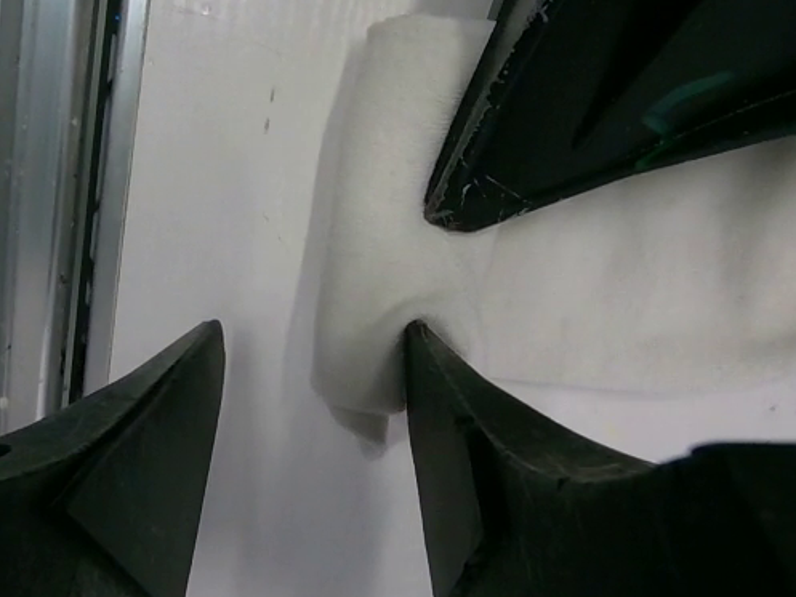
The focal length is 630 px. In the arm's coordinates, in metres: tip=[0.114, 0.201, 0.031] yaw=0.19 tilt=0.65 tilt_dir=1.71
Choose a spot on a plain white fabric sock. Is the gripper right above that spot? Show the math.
Plain white fabric sock: pixel (678, 282)
Going straight down, the gripper lands at: (312, 306)
Gap right in the picture ≈ 0.102 m
Gap up in the picture ≈ 0.006 m
Picture right, in the arm's axes = (cos(yaw), sin(yaw)) = (cos(0.19), sin(0.19)) = (0.982, 0.189)
Picture up, in the arm's axes = (-sin(yaw), cos(yaw)) = (-0.189, 0.982)
Move = gap right · picture right + gap up · picture up = 0.102 · (0.982, 0.189) + 0.006 · (-0.189, 0.982) = (0.099, 0.025) m
Target = tip + move = (0.114, 0.201) + (0.099, 0.025) = (0.213, 0.226) m
Distance to move = √(0.099² + 0.025²) = 0.102 m
Lined up (within 0.02 m)? 0.102 ≥ 0.02, so no
